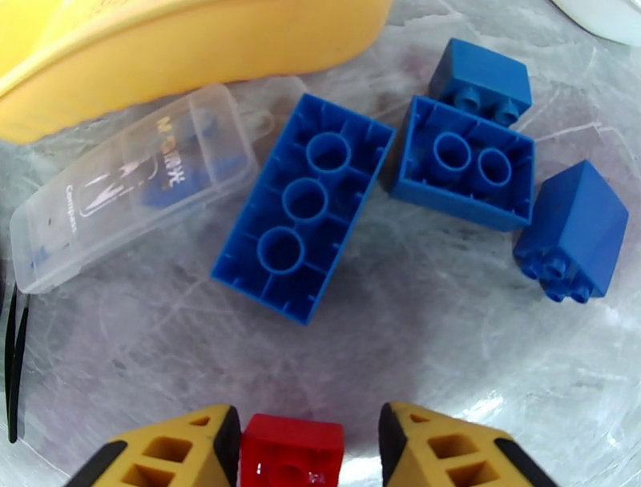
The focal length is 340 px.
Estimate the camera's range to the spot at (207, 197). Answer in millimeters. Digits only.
108

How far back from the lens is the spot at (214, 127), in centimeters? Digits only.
10.7

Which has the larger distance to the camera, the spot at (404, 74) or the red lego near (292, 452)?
spot at (404, 74)

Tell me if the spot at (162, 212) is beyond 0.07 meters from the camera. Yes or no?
yes

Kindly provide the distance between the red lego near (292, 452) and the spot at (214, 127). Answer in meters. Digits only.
0.106

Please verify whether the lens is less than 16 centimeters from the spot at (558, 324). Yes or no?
yes

